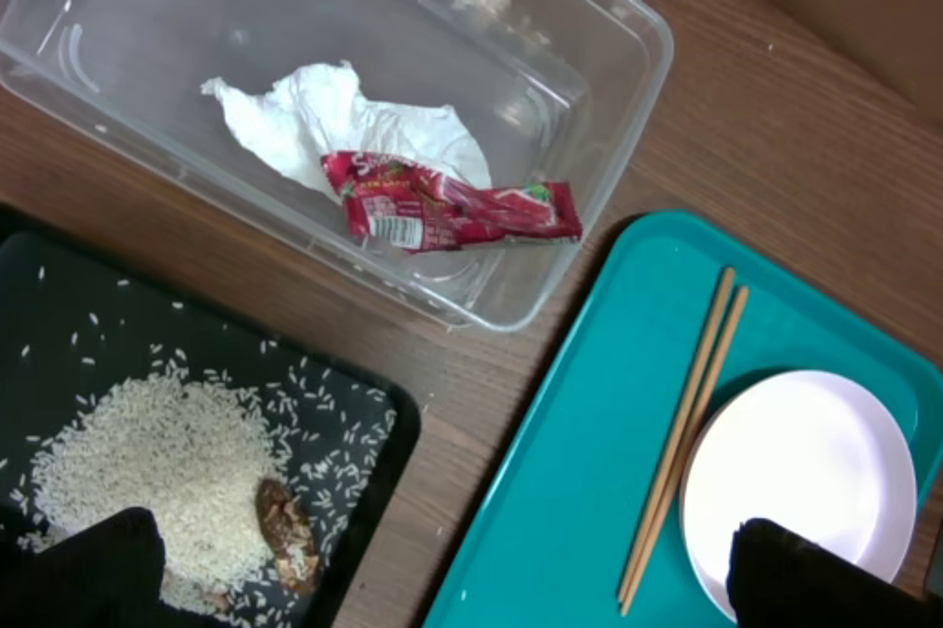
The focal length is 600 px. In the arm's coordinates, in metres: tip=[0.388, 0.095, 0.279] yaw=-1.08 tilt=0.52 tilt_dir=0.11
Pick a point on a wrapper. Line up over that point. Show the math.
Wrapper: at (447, 202)
Spot straight below the gripper: (353, 393)
Offset right in the image ~ 0.040 m
Offset up in the image ~ 0.101 m
Image right, in the arm's axes = (cos(yaw), sin(yaw)) = (cos(-1.08), sin(-1.08)) = (0.471, -0.882)
Image up, in the arm's axes = (-sin(yaw), cos(yaw)) = (0.882, 0.471)
Move = offset right * image right + offset up * image up = 0.040 * (0.471, -0.882) + 0.101 * (0.882, 0.471) = (0.108, 0.012) m
New position = tip + move = (0.388, 0.095) + (0.108, 0.012) = (0.496, 0.107) m
Distance to move = sqrt(0.108**2 + 0.012**2) = 0.109 m
Lined up to begin with (within 0.02 m)? 0.109 >= 0.02, so no
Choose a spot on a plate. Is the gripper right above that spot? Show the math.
Plate: at (804, 478)
Spot straight below the gripper: (353, 393)
Offset right in the image ~ 0.323 m
Offset up in the image ~ -0.064 m
Image right, in the arm's axes = (cos(yaw), sin(yaw)) = (cos(-1.08), sin(-1.08)) = (0.471, -0.882)
Image up, in the arm's axes = (-sin(yaw), cos(yaw)) = (0.882, 0.471)
Move = offset right * image right + offset up * image up = 0.323 * (0.471, -0.882) + (-0.064) * (0.882, 0.471) = (0.096, -0.315) m
New position = tip + move = (0.388, 0.095) + (0.096, -0.315) = (0.484, -0.220) m
Distance to move = sqrt(0.096**2 + (-0.315)**2) = 0.329 m
Lined up (within 0.02 m)? 0.329 >= 0.02, so no
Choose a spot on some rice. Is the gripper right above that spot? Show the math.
Rice: at (154, 456)
Spot straight below the gripper: (353, 393)
Offset right in the image ~ -0.115 m
Offset up in the image ~ -0.036 m
Image right, in the arm's axes = (cos(yaw), sin(yaw)) = (cos(-1.08), sin(-1.08)) = (0.471, -0.882)
Image up, in the arm's axes = (-sin(yaw), cos(yaw)) = (0.882, 0.471)
Move = offset right * image right + offset up * image up = -0.115 * (0.471, -0.882) + (-0.036) * (0.882, 0.471) = (-0.086, 0.084) m
New position = tip + move = (0.388, 0.095) + (-0.086, 0.084) = (0.302, 0.179) m
Distance to move = sqrt((-0.086)**2 + 0.084**2) = 0.120 m
Lined up (within 0.02 m)? 0.120 >= 0.02, so no
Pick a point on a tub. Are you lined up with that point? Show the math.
Tub: at (630, 110)
Spot straight below the gripper: (353, 393)
Offset right in the image ~ 0.133 m
Offset up in the image ~ 0.151 m
Image right, in the arm's axes = (cos(yaw), sin(yaw)) = (cos(-1.08), sin(-1.08)) = (0.471, -0.882)
Image up, in the arm's axes = (-sin(yaw), cos(yaw)) = (0.882, 0.471)
Move = offset right * image right + offset up * image up = 0.133 * (0.471, -0.882) + 0.151 * (0.882, 0.471) = (0.196, -0.046) m
New position = tip + move = (0.388, 0.095) + (0.196, -0.046) = (0.584, 0.049) m
Distance to move = sqrt(0.196**2 + (-0.046)**2) = 0.201 m
Lined up (within 0.02 m)? 0.201 >= 0.02, so no
